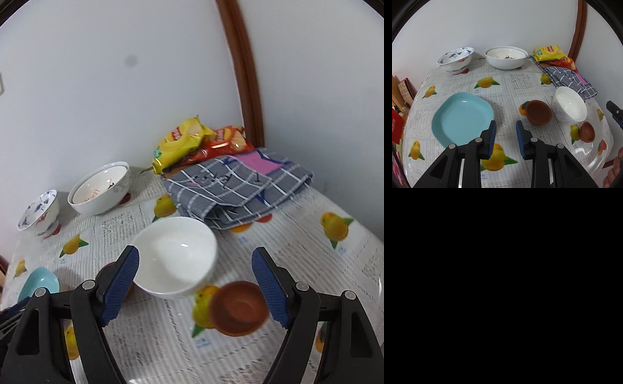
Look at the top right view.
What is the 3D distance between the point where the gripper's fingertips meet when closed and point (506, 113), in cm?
10.1

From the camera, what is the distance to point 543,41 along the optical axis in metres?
0.42

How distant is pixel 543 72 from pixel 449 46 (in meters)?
0.50

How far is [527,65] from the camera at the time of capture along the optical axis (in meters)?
0.41

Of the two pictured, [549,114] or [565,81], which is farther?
[565,81]

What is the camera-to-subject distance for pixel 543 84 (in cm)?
32.3

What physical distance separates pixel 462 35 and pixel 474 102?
373 millimetres

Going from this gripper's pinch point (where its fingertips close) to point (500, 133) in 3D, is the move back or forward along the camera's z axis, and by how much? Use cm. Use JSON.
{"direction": "forward", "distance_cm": 6.5}

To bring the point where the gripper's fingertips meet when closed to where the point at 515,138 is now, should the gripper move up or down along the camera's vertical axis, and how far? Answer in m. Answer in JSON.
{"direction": "down", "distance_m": 0.051}

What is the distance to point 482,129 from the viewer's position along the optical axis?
18.9 centimetres

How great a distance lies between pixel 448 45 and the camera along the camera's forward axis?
0.33 m

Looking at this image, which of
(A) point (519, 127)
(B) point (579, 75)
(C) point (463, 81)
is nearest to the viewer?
(A) point (519, 127)

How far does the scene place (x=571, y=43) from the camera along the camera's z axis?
421 millimetres

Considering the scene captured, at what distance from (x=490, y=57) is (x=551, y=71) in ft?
0.81

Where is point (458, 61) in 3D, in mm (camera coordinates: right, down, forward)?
(-175, -142, 271)

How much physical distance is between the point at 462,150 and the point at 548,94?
301mm

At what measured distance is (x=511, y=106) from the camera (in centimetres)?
24.5

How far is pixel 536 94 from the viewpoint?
0.928ft

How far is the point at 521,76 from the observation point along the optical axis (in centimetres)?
32.8

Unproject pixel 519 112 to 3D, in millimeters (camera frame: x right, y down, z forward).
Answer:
(34, 31, 235)

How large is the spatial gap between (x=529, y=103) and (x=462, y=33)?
447 mm

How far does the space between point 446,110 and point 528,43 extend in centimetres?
51.0

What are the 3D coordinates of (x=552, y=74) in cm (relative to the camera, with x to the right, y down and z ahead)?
(19.0, -10.8, 32.2)

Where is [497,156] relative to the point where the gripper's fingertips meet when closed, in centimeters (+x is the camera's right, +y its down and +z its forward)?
(-1.7, 8.2, 3.0)

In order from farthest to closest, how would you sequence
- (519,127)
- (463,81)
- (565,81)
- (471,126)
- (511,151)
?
(463,81), (565,81), (471,126), (511,151), (519,127)

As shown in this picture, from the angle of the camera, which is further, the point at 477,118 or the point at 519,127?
the point at 477,118

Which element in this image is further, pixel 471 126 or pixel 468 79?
pixel 468 79
